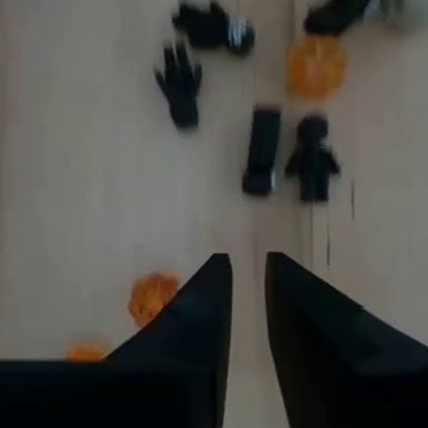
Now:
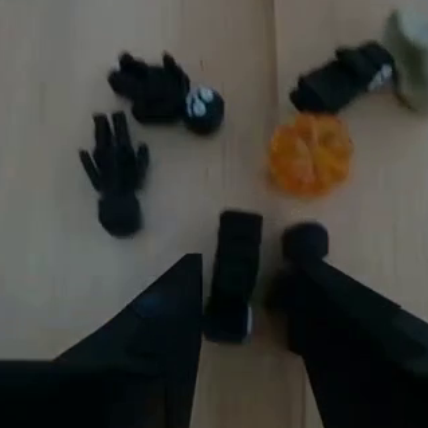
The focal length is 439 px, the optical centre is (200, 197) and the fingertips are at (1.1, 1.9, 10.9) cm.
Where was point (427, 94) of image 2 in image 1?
[406, 18]
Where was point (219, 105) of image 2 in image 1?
[251, 33]
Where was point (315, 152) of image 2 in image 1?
[319, 65]
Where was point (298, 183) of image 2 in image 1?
[307, 87]
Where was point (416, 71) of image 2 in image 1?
[398, 0]
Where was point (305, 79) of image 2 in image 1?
[312, 10]
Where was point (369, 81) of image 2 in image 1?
[363, 9]
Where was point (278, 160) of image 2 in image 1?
[293, 72]
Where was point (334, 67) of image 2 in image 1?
[333, 0]
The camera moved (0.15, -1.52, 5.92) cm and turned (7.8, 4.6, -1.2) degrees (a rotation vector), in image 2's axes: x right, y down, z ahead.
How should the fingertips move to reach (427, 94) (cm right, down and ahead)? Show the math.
Match in image 1: (406, 18)
Lens distortion: small
With the camera's turn undone = (406, 18) rotated by (-7.8, -4.6, 1.2) degrees = (360, 93)
Parallax in x = 360 - 427 = -67 px
Pixels from centre = 360 - 200 = 160 px
Depth = (focal length * move right - pixels from centre * move ahead) / parallax = (439 * 0.15 - 160 * 5.92) / (-67) = (65.85 - 947.2) / (-67) = -881.35 / (-67) = 13.2 cm
Right of the camera = (x - centre x) * depth / focal length = (427 - 200) * 13.2 / 439 = 6.8 cm
Down from the camera = (y - centre y) * depth / focal length = (94 - 197) * 13.2 / 439 = -3.1 cm
From the fingertips = (right, down, depth) - fingertips = (6.8, -3.1, 13.2) - (1.1, 1.9, 10.9) = (5.7, -5.0, 2.3) cm
Would closing now pinch that exact spot? no
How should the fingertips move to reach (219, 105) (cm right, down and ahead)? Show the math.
Match in image 1: (251, 33)
Lens distortion: small
With the camera's turn undone = (251, 33) rotated by (-7.8, -4.6, 1.2) degrees = (217, 100)
Parallax in y = 100 - 105 = -5 px, too small to triangulate
Estimated depth ~ 12.5 cm
Right of the camera = (x - centre x) * depth / focal length = (219 - 200) * 12.5 / 439 = 0.5 cm
Down from the camera = (y - centre y) * depth / focal length = (105 - 197) * 12.5 / 439 = -2.6 cm
From the fingertips = (right, down, depth) - fingertips = (0.5, -2.6, 12.5) - (1.1, 1.9, 10.9) = (-0.6, -4.5, 1.6) cm
Would closing now pinch that exact spot? no
